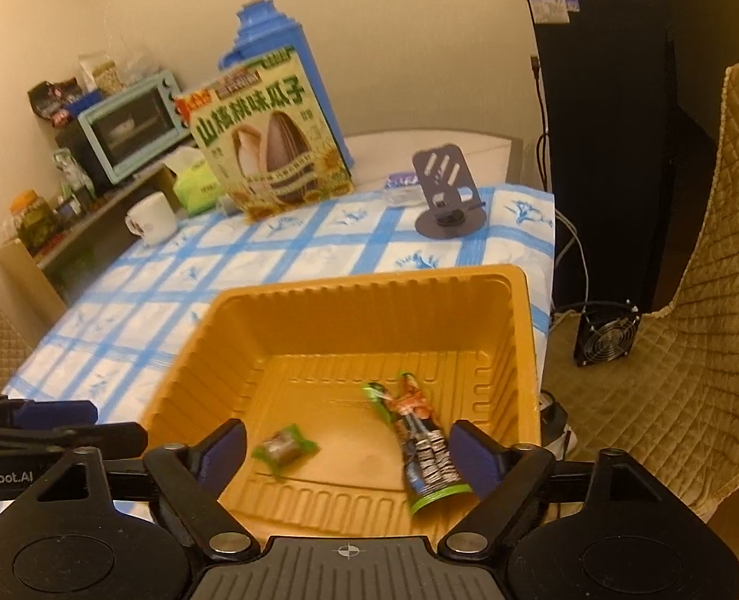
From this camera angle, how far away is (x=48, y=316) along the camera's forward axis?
107.6cm

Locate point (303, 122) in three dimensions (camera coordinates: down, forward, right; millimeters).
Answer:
(-265, 554, -95)

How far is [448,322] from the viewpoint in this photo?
0.32 meters

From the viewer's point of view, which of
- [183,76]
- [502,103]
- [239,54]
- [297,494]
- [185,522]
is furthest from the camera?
[183,76]

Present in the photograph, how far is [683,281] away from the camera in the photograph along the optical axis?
0.60 m

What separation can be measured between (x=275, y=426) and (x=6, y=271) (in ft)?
4.68

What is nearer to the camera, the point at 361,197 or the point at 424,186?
the point at 424,186

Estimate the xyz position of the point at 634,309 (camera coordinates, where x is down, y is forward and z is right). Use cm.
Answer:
(0.8, 58.1, 45.2)

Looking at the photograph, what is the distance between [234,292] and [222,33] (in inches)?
51.14

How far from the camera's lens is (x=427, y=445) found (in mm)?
245

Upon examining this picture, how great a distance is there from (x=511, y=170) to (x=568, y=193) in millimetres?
339

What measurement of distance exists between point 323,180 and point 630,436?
0.64m

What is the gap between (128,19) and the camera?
1.14 metres

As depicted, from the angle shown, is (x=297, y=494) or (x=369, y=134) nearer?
(x=297, y=494)

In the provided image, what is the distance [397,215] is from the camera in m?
0.54

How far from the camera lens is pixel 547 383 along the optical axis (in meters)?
0.66

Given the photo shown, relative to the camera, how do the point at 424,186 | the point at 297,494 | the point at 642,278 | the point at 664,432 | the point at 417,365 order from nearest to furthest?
the point at 297,494
the point at 417,365
the point at 424,186
the point at 664,432
the point at 642,278

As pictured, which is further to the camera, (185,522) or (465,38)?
(465,38)

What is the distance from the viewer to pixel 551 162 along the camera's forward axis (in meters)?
0.79

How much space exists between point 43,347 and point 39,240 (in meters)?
0.74

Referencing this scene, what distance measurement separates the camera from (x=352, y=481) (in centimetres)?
26.2

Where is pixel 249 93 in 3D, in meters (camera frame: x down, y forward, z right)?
(-0.305, 0.517, -0.170)

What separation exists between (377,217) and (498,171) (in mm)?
208
